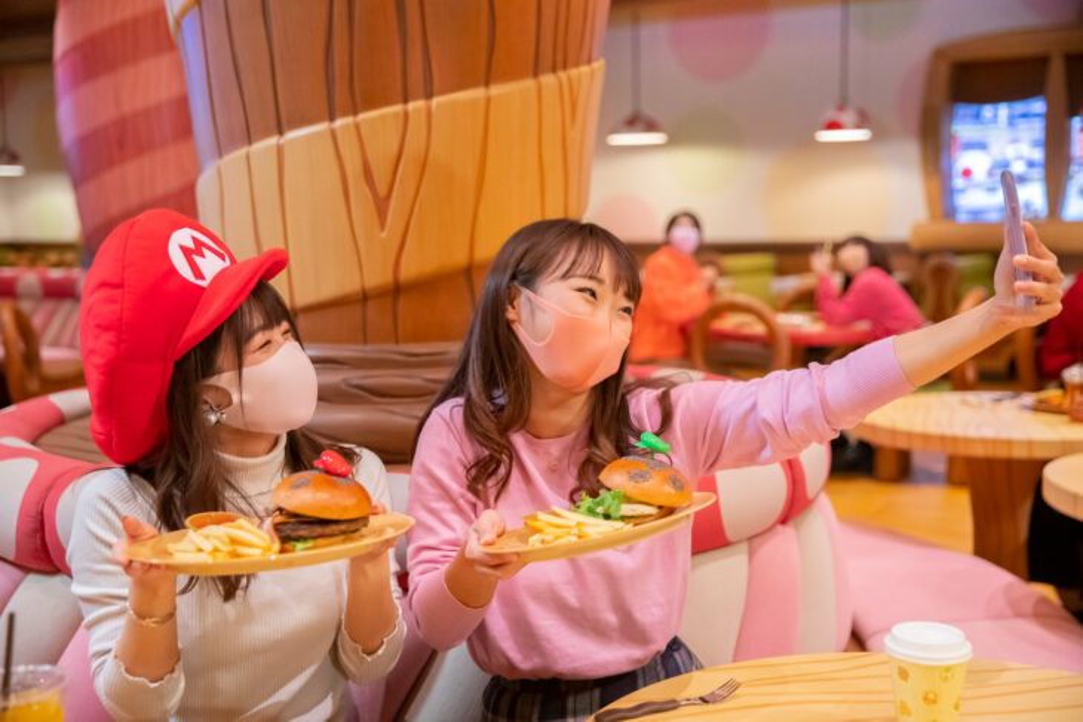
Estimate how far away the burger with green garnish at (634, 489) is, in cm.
144.0
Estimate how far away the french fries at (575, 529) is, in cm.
136.0
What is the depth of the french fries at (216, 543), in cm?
121.6
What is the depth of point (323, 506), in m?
1.287
